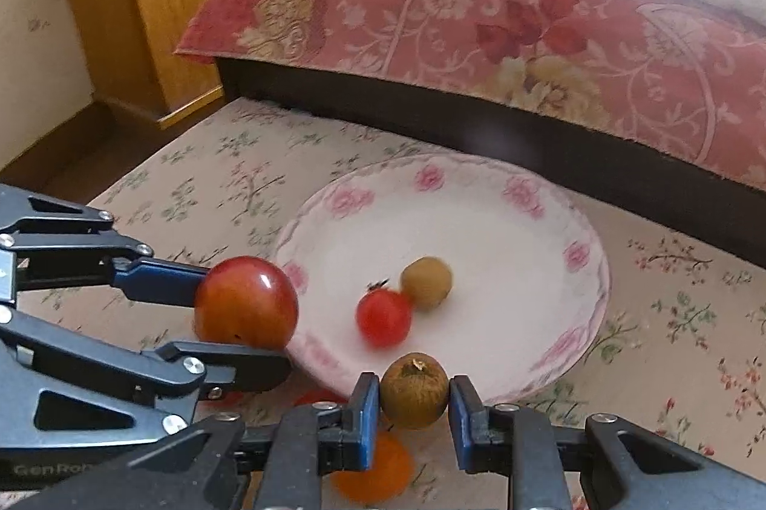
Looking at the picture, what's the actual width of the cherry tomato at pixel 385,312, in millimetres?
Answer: 28
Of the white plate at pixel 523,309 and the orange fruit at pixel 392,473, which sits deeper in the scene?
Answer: white plate
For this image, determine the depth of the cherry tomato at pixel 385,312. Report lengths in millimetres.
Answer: 216
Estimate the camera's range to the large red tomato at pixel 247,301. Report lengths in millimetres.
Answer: 160
